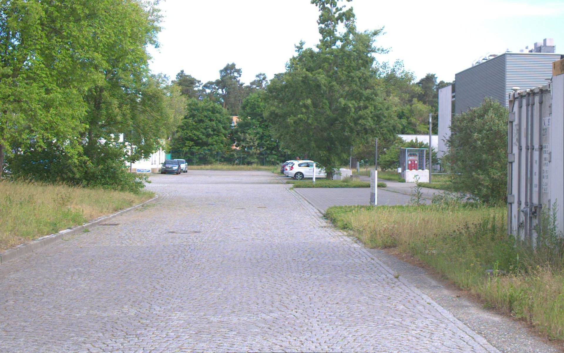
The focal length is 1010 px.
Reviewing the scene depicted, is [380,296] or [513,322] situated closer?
[513,322]

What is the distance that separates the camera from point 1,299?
1194cm

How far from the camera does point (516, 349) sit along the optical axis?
8.58 m

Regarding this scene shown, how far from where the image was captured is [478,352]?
8.32 metres

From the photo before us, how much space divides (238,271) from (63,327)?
16.8ft

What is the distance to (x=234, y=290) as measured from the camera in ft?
40.9

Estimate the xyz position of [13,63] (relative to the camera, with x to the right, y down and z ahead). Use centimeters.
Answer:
(-738, -301, 2784)

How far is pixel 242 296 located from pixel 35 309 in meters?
2.37

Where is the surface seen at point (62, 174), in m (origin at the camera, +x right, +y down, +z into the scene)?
(-8.30, 0.07, 38.31)

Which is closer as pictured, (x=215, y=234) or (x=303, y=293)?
(x=303, y=293)

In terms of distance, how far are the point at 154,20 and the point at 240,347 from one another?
30.4m

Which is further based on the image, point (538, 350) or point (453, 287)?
point (453, 287)

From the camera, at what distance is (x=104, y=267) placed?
15463 mm

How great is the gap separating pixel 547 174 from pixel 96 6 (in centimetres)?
1857

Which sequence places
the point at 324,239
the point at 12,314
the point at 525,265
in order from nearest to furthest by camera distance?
the point at 12,314 → the point at 525,265 → the point at 324,239

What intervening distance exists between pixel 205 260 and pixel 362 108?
48.0 meters

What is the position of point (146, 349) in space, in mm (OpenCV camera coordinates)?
(-1125, 1481, 8492)

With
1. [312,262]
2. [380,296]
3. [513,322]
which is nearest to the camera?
[513,322]

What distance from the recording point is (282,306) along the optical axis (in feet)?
36.5

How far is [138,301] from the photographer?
11.5 m

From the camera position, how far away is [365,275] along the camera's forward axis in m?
14.0

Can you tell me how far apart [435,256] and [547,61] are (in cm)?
5594

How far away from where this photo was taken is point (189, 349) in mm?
8468
